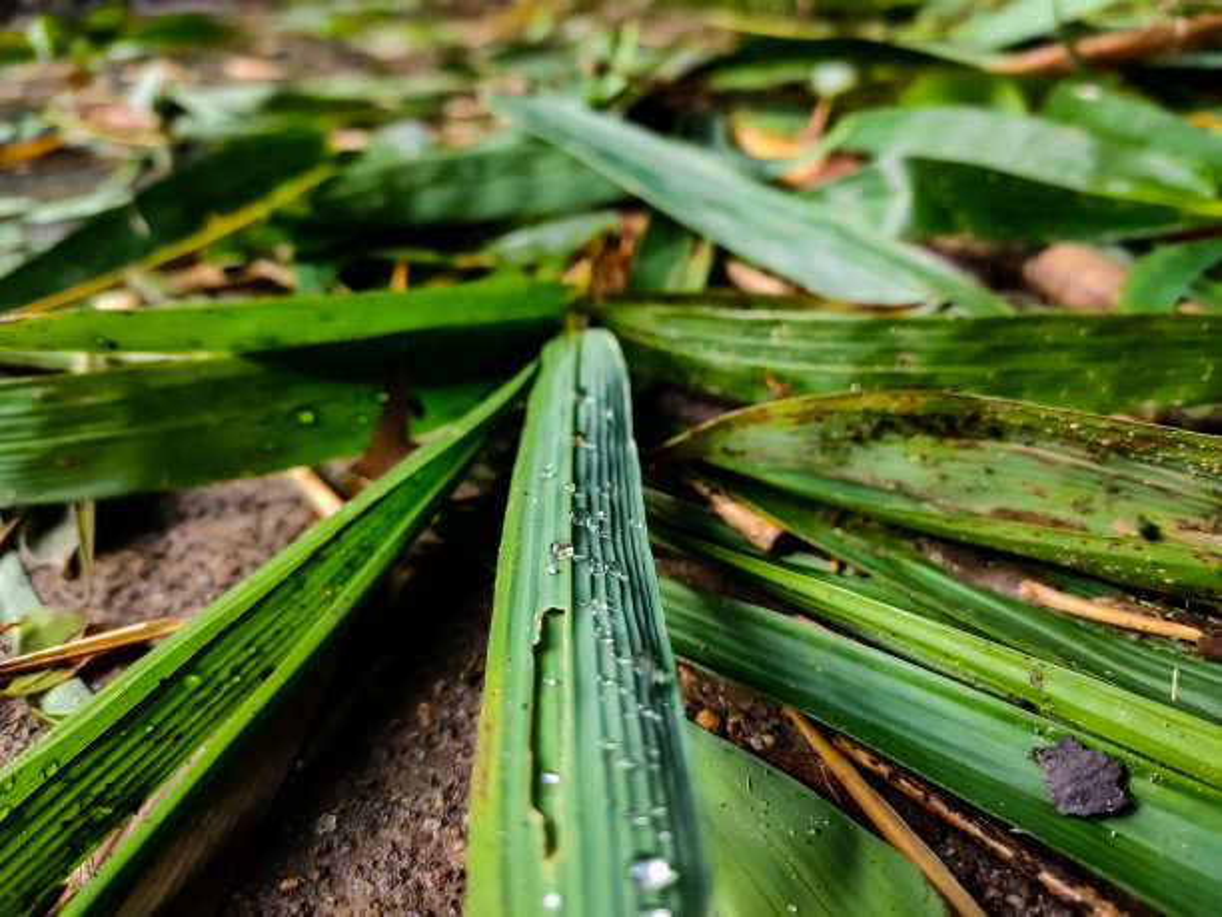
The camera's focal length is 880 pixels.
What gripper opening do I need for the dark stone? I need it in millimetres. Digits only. 9
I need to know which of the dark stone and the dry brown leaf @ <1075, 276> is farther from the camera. dry brown leaf
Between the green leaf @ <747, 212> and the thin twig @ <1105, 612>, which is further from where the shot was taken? green leaf
